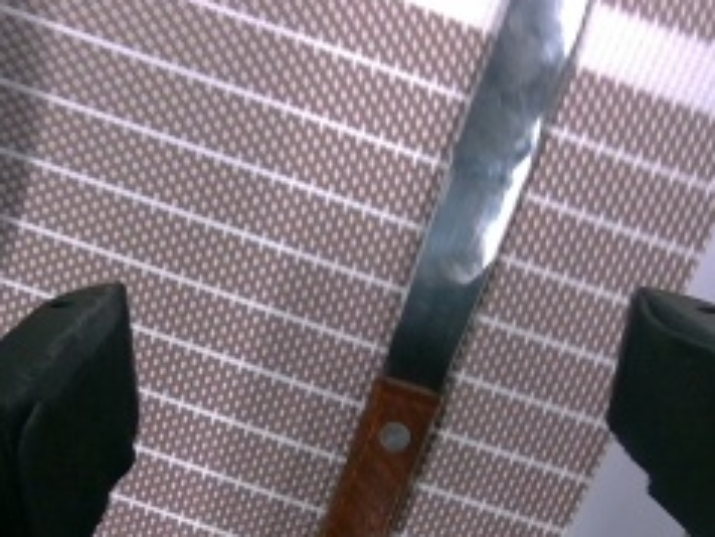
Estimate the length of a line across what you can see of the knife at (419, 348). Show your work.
Physical size ≈ 1.3 cm
Opposite edges: (392, 338), (451, 360)
Apparent size = √((451 - 392)² + (360 - 338)²) = 63 px
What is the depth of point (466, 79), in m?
0.123
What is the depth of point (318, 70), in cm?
12.4
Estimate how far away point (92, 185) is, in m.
0.130
